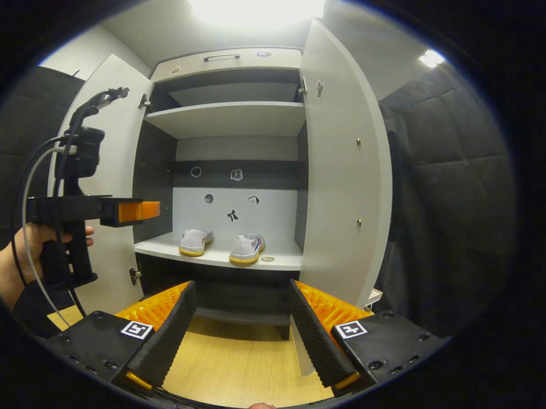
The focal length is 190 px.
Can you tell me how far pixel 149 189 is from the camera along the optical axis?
485 millimetres

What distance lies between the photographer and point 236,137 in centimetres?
65.5

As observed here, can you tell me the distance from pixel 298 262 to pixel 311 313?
0.345 meters

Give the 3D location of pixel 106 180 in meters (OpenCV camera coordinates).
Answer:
(-0.380, -0.068, 0.288)

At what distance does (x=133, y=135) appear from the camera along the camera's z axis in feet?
1.188

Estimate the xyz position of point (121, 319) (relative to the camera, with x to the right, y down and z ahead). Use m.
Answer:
(-0.075, 0.069, 0.050)

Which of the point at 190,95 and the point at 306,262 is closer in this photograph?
the point at 306,262

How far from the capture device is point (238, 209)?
0.669 metres

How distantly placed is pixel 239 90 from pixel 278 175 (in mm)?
395

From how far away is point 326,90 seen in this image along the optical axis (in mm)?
245

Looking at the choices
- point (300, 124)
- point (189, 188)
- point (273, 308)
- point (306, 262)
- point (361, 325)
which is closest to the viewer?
point (361, 325)

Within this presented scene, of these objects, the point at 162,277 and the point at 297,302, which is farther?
the point at 162,277

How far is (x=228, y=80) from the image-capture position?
45.9cm

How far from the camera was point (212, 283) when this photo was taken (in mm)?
576

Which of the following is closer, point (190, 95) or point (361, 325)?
point (361, 325)

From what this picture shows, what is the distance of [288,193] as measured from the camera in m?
0.675

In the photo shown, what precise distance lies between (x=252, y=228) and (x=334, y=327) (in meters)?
0.615

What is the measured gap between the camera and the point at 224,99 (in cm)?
58.7

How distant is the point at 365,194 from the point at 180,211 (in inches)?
26.30

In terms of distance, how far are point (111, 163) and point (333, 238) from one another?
1.640 ft

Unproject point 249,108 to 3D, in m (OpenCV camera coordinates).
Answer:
(-0.054, -0.301, 0.438)

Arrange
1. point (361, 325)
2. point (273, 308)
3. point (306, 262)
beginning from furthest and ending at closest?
1. point (273, 308)
2. point (306, 262)
3. point (361, 325)

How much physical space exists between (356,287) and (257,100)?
28.65 inches
